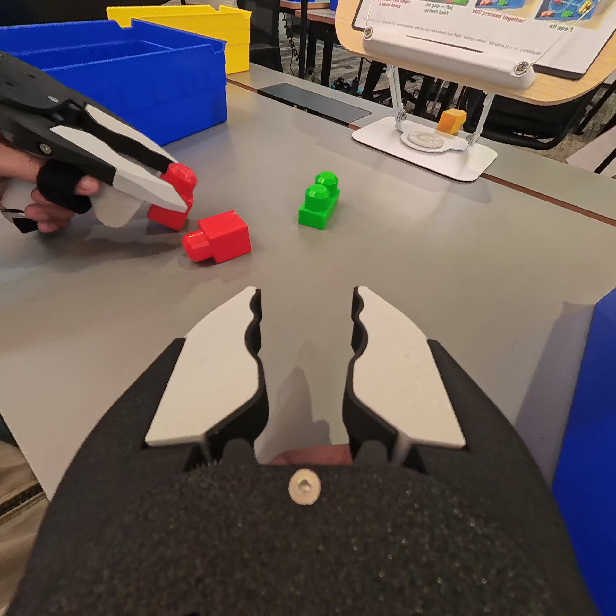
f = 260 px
* **camera-to-spot at pixel column 250, row 64 distance:** 721 millimeters.
* **distance between the spot at pixel column 434, row 325 and the spot at pixel column 205, row 130:** 477 millimeters.
* **deeper object, the spot at pixel column 361, row 200 vs the spot at pixel column 150, row 252:** The spot at pixel column 361, row 200.
* **the spot at pixel column 205, row 130/the spot at pixel column 243, row 6 farther from lens:** The spot at pixel column 243, row 6.
* **camera-to-spot at pixel column 434, row 325 distance:** 229 millimeters.
